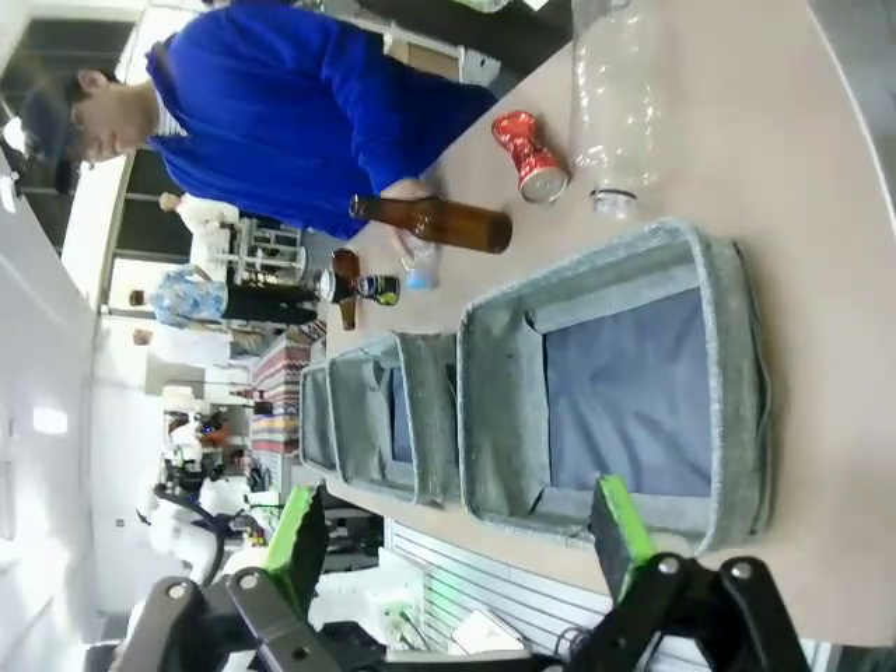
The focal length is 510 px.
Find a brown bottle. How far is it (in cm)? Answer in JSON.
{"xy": [445, 223], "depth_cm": 55.6}
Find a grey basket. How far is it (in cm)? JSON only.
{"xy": [654, 266], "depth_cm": 37.3}
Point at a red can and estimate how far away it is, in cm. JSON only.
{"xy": [542, 174], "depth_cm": 49.4}
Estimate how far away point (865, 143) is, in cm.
23.4
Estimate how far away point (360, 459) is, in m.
0.836
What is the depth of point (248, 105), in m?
0.758
